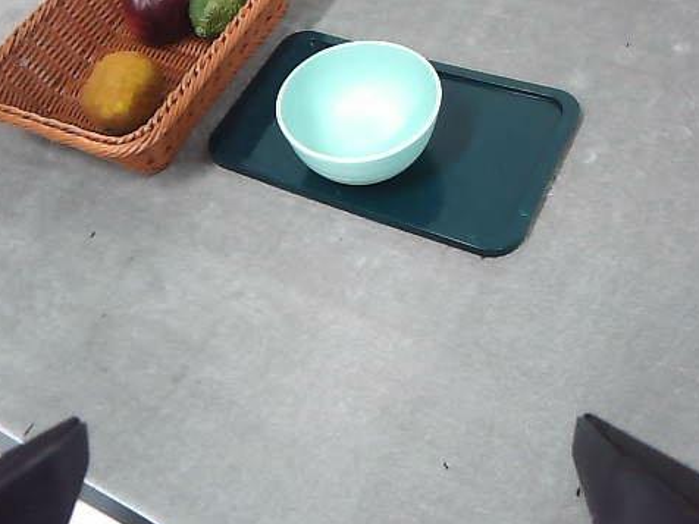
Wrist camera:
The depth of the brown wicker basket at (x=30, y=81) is 23in.
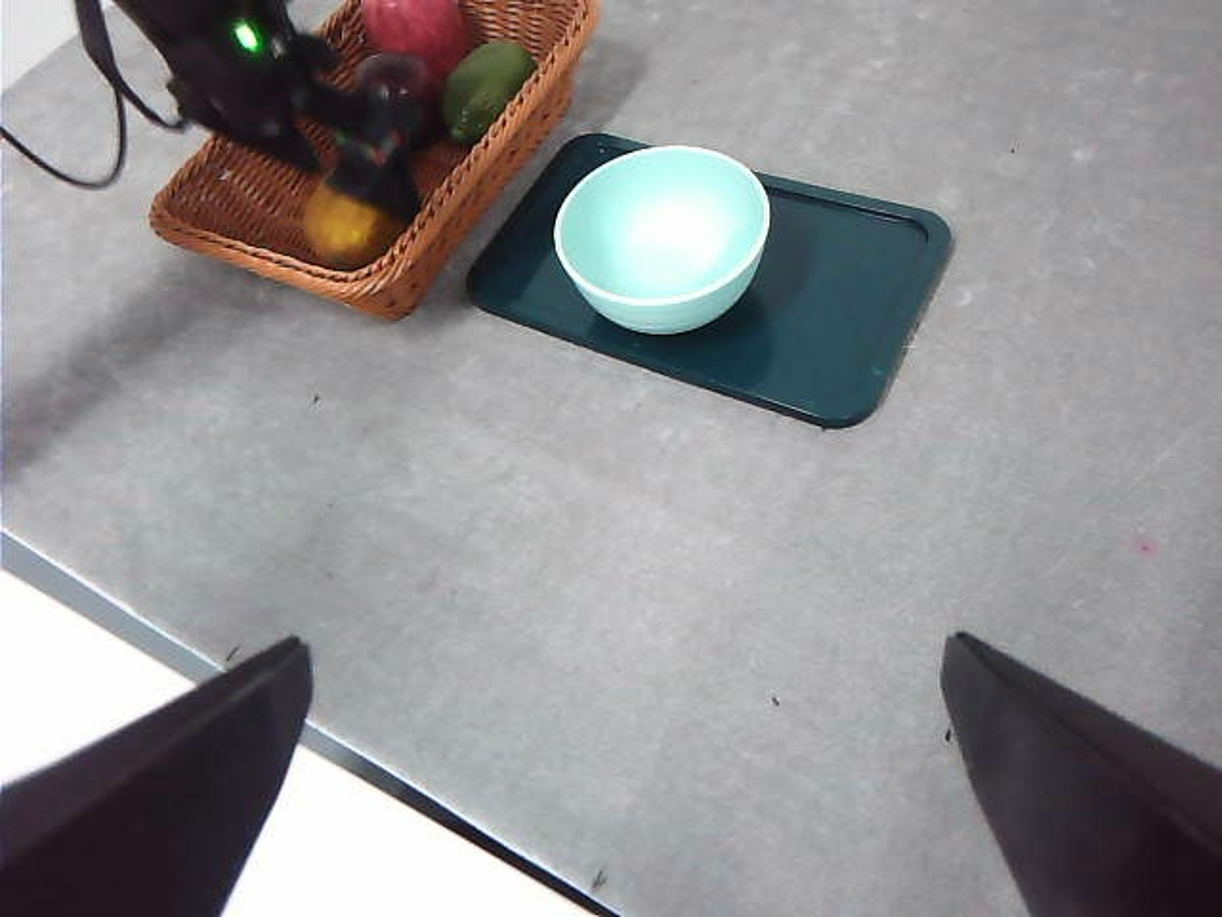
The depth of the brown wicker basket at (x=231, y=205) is 23in.
